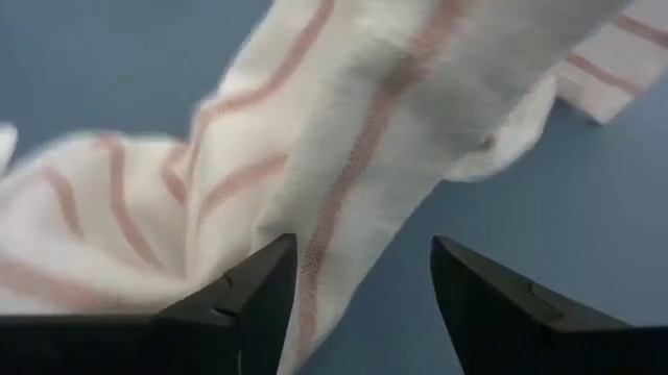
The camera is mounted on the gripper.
Work out how the tool tip must move in its own frame to touch the towel at (344, 156). In cm, please. No need to be exact.
1 centimetre left, 3 centimetres up and 1 centimetre forward

